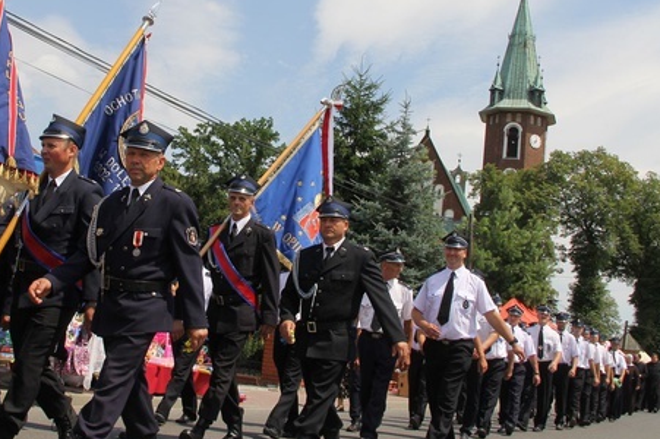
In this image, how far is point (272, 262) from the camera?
27.3ft

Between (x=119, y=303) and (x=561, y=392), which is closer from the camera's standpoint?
(x=119, y=303)

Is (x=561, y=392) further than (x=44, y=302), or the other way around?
(x=561, y=392)

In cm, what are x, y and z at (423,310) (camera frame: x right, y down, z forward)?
(93, 91, 998)

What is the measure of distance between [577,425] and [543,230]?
3851 cm

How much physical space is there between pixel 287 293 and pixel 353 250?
0.65 meters

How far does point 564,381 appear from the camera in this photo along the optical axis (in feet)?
63.2

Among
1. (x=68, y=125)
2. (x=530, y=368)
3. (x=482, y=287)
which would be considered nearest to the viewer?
(x=68, y=125)

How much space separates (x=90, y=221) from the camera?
6154 millimetres

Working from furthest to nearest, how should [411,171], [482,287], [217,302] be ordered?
[411,171] > [482,287] > [217,302]

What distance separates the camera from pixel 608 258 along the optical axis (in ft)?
228

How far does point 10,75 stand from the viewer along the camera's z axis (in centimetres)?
844

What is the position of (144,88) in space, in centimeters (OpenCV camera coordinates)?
(-188, -132, 982)

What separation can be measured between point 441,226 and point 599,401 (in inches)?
273

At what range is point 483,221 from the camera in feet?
187

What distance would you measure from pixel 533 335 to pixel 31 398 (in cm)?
1242

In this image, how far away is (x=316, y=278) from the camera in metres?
7.90

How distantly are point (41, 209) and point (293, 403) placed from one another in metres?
2.95

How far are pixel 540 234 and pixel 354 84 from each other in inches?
1152

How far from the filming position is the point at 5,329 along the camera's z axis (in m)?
10.6

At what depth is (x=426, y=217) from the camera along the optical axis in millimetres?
26619

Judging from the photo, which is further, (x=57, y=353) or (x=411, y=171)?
(x=411, y=171)

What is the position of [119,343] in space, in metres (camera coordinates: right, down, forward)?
(-1.20, 0.70, 5.60)
